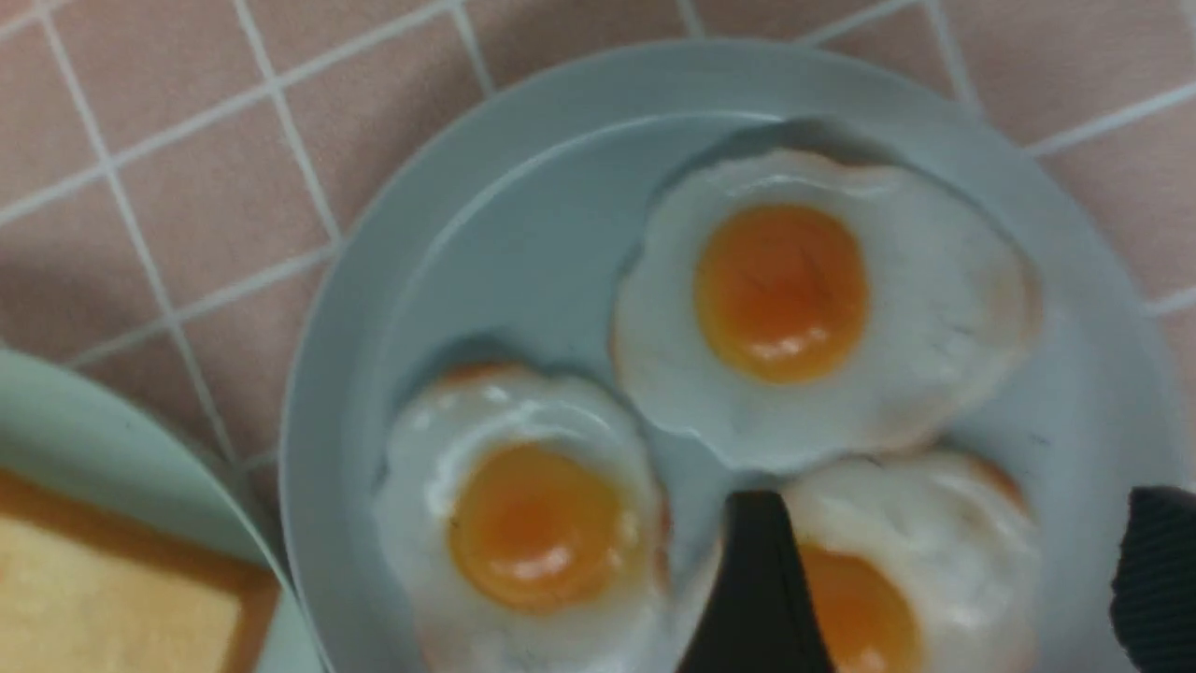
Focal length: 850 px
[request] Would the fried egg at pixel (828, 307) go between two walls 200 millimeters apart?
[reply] yes
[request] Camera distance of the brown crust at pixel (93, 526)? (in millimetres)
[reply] Roughly 206 millimeters.
